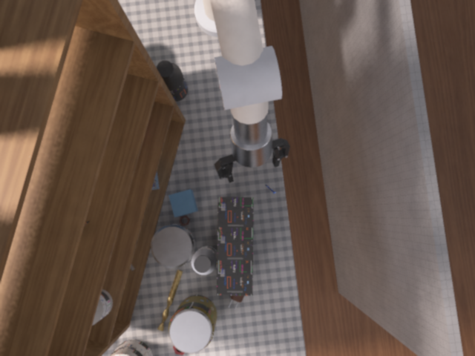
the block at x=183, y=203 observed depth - 1.008 meters.
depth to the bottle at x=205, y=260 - 0.906 meters.
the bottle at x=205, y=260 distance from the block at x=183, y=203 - 0.147 meters.
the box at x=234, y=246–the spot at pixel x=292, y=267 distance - 0.255 meters.
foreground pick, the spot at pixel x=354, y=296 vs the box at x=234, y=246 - The box at x=234, y=246.
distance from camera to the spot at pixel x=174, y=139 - 1.052 meters.
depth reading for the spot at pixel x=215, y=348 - 1.033 meters.
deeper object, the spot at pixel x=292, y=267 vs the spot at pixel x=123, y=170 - The spot at pixel x=292, y=267.
